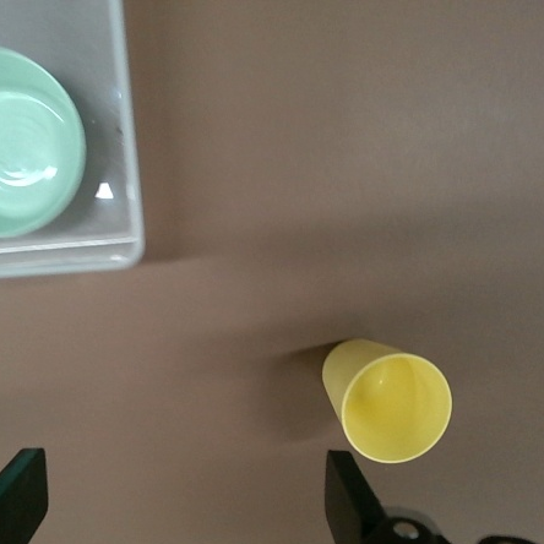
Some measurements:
side shift to align with the cup at pixel (390,397):
6 inches to the right.
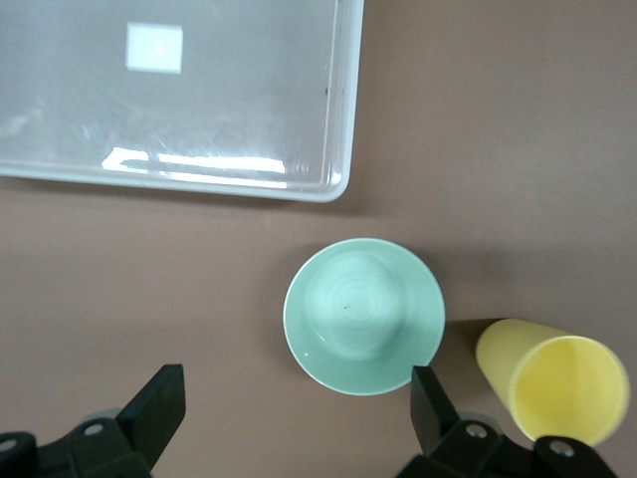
side shift to align with the cup at pixel (560,382):
8 inches to the right.
